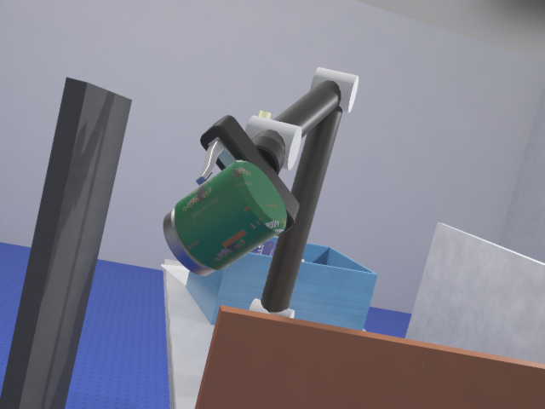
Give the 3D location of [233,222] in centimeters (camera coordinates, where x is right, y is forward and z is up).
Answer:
(-3.6, 56.0, -1.7)

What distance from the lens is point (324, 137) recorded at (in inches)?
40.42

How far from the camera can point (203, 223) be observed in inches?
22.38

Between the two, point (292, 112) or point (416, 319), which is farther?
point (416, 319)

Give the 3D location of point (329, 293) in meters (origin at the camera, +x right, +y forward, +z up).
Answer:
(0.132, 1.408, -0.207)

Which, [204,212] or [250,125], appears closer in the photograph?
[204,212]

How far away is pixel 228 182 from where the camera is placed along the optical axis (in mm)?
562

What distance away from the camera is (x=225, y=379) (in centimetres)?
65.9

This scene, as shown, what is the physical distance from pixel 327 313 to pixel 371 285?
0.13m

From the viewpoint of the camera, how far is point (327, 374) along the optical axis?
681 millimetres

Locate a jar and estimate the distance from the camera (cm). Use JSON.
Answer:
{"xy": [225, 219], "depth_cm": 56.1}

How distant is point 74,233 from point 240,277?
1.824ft

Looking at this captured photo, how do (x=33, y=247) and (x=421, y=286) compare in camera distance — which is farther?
(x=421, y=286)

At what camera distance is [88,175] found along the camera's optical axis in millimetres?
828

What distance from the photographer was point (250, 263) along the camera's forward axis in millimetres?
1325

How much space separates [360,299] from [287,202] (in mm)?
767

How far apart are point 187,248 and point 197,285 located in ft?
2.95

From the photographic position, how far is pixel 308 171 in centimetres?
102.4
